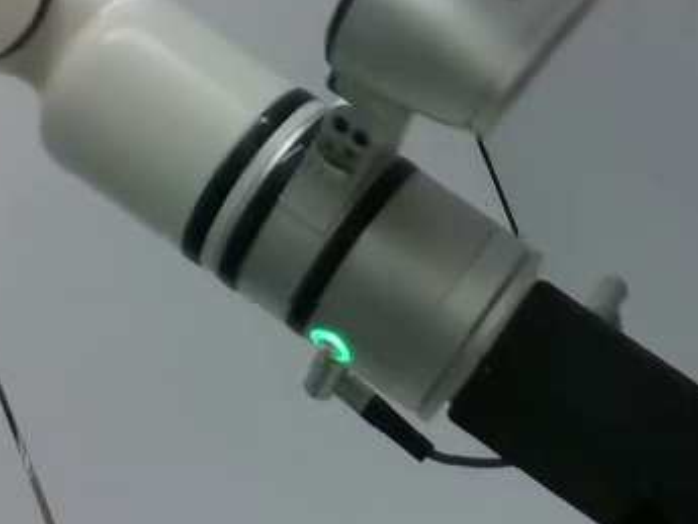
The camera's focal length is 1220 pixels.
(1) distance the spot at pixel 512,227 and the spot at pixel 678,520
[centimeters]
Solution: roughly 63.5 centimeters
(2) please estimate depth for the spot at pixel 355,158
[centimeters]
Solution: roughly 33.6 centimeters
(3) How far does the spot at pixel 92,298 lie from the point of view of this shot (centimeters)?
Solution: roughly 86.1 centimeters
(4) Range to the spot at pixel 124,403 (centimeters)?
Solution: roughly 85.6 centimeters
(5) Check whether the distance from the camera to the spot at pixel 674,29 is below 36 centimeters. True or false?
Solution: false
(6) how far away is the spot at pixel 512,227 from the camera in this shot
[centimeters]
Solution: roughly 95.7 centimeters
